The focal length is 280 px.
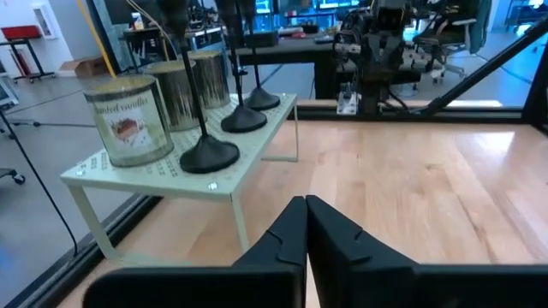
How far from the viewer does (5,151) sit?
8.445ft

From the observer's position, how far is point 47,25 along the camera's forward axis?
4.671m

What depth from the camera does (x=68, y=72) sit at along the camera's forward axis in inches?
195.44

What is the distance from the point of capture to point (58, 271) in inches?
13.59

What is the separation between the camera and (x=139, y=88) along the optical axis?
0.285 meters

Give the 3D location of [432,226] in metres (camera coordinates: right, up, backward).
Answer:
(0.219, -0.097, -0.386)

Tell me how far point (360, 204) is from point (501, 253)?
182 millimetres

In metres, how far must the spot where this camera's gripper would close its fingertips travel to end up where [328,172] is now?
0.427

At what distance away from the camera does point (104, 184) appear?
297 millimetres

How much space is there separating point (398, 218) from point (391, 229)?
0.090 ft

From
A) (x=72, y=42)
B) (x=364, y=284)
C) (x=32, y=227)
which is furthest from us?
(x=72, y=42)

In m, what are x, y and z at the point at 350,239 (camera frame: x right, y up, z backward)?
(0.018, -0.021, -0.069)

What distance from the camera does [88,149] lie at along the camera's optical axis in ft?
8.199

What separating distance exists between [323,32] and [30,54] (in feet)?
19.787

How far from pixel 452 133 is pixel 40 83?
21.809 feet

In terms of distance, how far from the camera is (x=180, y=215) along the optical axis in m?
0.451

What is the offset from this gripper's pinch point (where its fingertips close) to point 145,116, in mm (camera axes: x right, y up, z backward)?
(-151, 63, -189)

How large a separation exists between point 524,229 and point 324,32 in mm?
1144

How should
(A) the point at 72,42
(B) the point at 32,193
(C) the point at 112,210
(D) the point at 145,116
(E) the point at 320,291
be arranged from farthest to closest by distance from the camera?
(A) the point at 72,42
(B) the point at 32,193
(C) the point at 112,210
(D) the point at 145,116
(E) the point at 320,291

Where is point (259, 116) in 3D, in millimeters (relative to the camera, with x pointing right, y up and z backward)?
(-23, 57, -395)

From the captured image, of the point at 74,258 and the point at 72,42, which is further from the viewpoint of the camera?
the point at 72,42

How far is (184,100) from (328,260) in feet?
1.166

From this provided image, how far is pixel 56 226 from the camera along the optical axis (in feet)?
5.306

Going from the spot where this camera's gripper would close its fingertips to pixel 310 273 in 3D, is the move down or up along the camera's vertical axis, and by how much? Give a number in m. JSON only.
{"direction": "down", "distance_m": 0.120}

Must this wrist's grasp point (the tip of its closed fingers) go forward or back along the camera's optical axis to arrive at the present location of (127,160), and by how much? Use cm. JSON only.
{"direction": "forward", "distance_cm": 20.2}

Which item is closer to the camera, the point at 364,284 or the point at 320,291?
the point at 364,284
